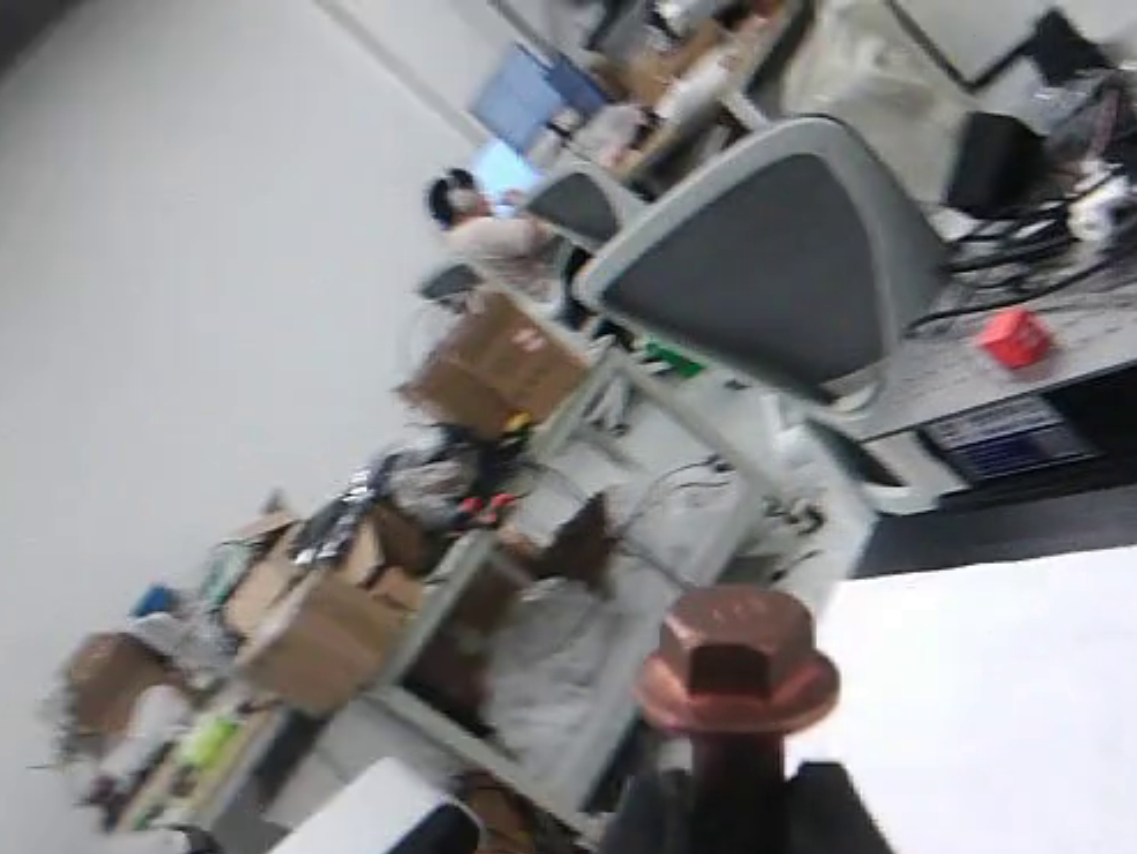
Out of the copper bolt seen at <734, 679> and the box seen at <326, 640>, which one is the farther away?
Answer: box
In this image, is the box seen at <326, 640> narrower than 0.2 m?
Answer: no
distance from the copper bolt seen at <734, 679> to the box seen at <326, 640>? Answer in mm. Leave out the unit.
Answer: 2796
